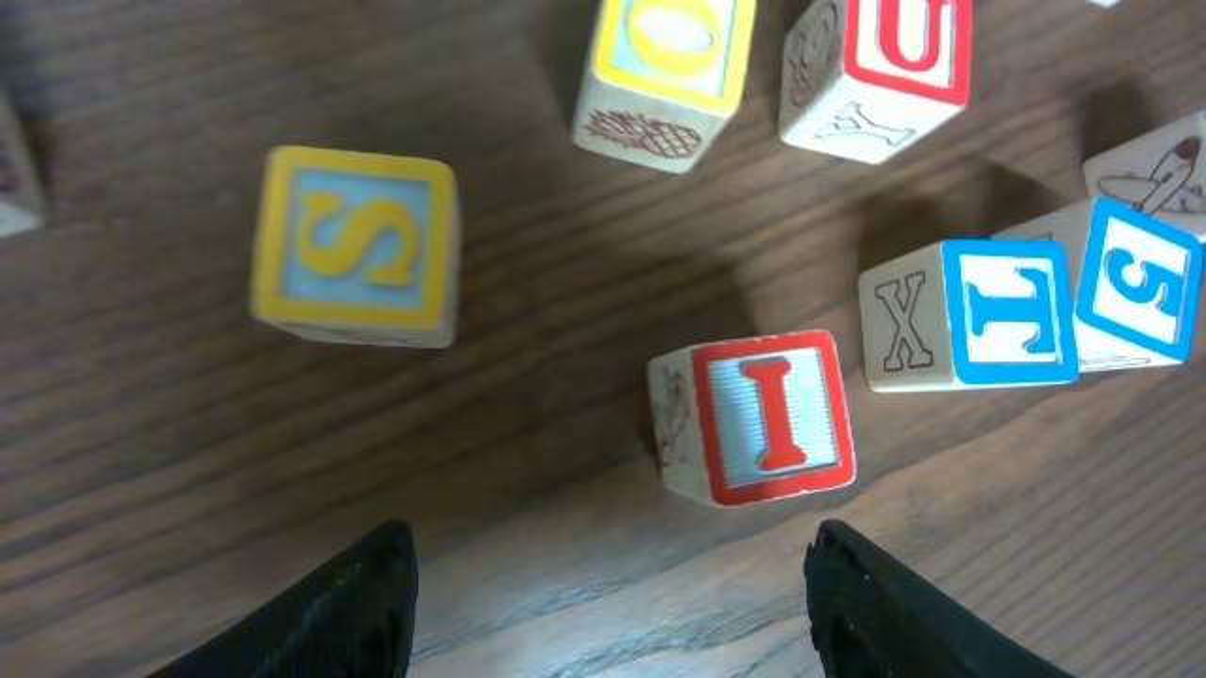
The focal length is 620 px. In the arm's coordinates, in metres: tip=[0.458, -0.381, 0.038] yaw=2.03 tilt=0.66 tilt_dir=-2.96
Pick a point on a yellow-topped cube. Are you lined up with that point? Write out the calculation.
Yellow-topped cube: pixel (358, 242)
Where the gripper would land if it went straight down: (566, 526)
Error right in the picture ≈ -0.041 m
Error up in the picture ≈ 0.049 m
Picture right, in the arm's axes = (cos(yaw), sin(yaw)) = (cos(2.03), sin(2.03)) = (-0.443, 0.896)
Picture up, in the arm's axes = (-sin(yaw), cos(yaw)) = (-0.896, -0.443)
Move = error right · picture right + error up · picture up = -0.041 · (-0.443, 0.896) + 0.049 · (-0.896, -0.443) = (-0.026, -0.058) m
Goal = tip + move = (0.458, -0.381) + (-0.026, -0.058) = (0.432, -0.439) m
Distance to move = √((-0.026)² + (-0.058)²) = 0.064 m
Lined up (within 0.02 m)? 0.064 ≥ 0.02, so no
